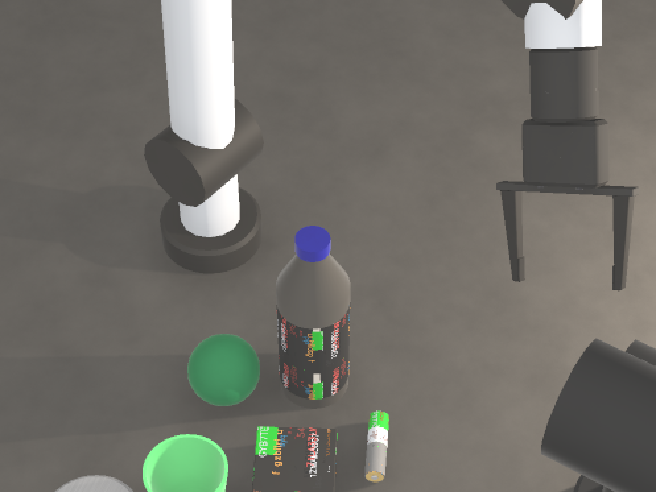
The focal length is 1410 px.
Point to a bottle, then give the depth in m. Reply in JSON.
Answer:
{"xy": [313, 322], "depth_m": 1.219}

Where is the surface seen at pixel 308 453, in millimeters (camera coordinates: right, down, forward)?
(-17, 183, 1250)

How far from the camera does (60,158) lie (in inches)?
60.30

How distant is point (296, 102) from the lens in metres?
1.591

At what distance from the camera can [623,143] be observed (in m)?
1.549

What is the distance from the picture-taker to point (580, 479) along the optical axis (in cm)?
122.7

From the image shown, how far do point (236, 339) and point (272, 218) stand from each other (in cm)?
21.6

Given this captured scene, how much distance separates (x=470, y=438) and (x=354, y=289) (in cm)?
20.6

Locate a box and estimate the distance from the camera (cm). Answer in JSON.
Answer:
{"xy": [293, 482], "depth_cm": 123.1}

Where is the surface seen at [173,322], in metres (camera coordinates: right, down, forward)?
(-0.151, 0.075, 1.384)

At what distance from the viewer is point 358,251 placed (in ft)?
4.739

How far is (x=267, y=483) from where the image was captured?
4.036 feet

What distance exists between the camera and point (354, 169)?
152.1 cm

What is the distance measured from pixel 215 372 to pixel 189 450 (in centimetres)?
8.6

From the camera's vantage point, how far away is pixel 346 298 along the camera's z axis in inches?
48.12

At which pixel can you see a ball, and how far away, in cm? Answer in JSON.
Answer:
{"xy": [223, 369], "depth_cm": 127.2}

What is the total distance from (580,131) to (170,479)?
466mm
